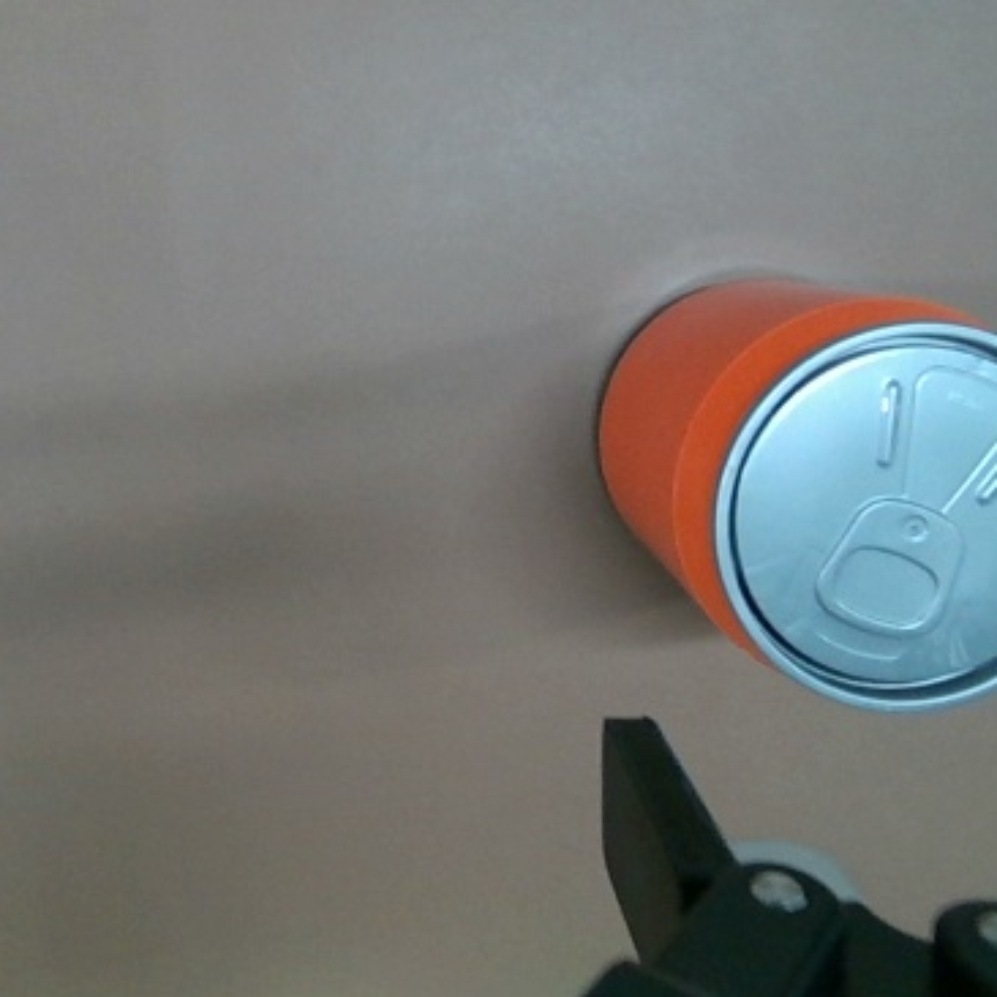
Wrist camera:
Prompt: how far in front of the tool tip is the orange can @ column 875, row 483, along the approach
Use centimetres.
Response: About 26.5 cm along the axis.

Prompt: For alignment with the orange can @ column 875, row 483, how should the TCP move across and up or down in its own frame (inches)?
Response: The gripper should go 8.8 in to the right and 1.0 in down.

